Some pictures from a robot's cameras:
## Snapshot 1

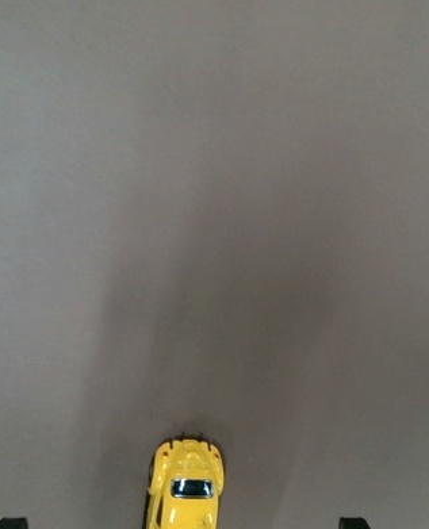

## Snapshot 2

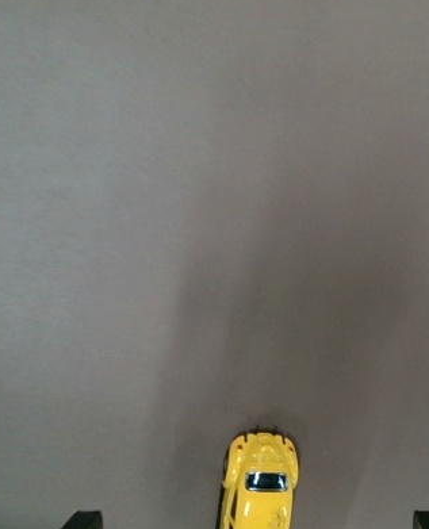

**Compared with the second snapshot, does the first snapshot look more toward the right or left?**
right

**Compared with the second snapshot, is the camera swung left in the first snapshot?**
no

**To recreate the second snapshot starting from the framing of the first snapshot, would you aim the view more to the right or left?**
left

